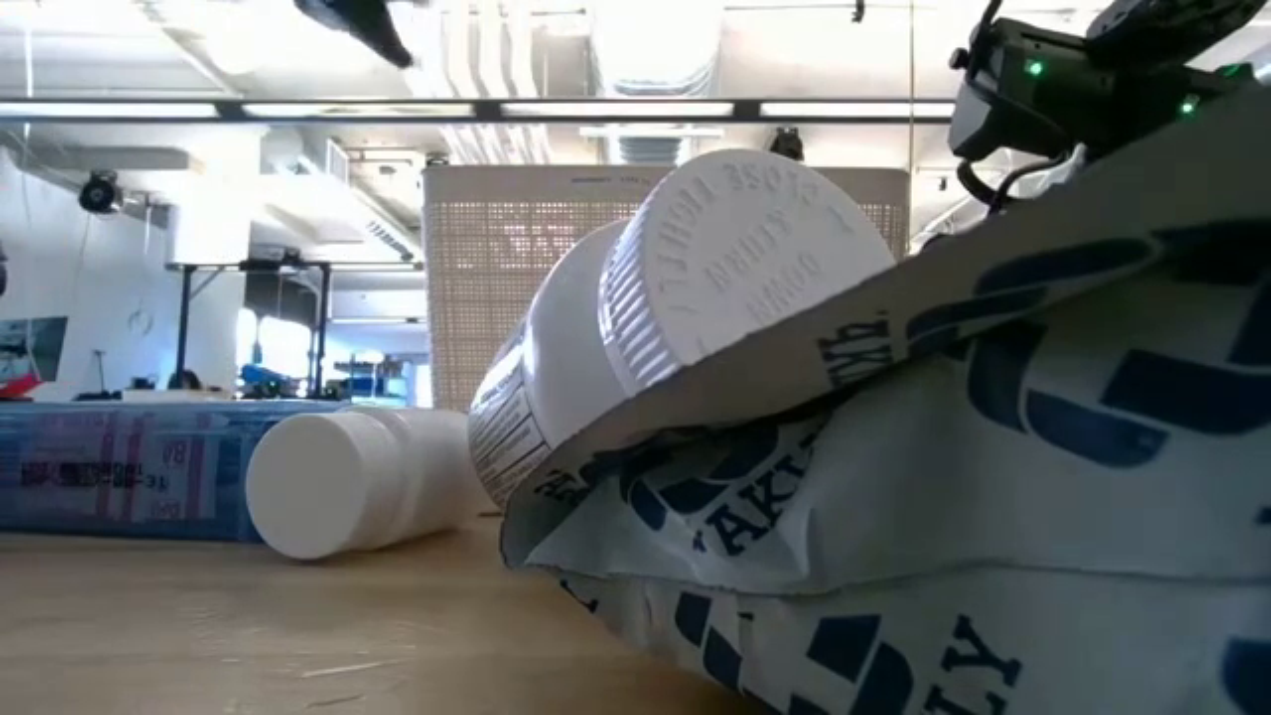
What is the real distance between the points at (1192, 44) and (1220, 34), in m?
0.01
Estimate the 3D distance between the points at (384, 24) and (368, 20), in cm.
1.0
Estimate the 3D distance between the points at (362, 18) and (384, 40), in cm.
2.1
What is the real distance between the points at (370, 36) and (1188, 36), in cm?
48.7
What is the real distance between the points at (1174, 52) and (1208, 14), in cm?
2.2
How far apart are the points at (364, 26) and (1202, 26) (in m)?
0.50
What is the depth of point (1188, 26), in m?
0.35
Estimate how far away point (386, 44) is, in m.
0.43
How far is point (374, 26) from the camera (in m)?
0.43
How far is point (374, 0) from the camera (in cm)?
44.3
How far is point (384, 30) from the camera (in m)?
0.44
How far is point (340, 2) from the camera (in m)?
0.43
